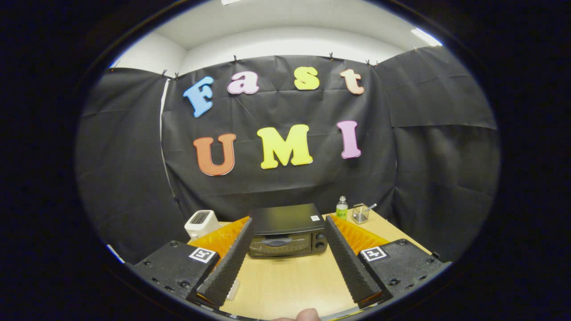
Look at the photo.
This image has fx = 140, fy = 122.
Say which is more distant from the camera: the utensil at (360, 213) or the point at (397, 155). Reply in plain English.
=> Of the two, the utensil at (360, 213) and the point at (397, 155), the farther is the point at (397, 155).
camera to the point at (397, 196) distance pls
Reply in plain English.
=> The distance between the camera and the point at (397, 196) comes out to 38.2 inches.
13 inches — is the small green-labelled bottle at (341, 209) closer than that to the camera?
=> no
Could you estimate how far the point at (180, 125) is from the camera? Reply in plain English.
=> The distance from the camera to the point at (180, 125) is 31.6 inches.
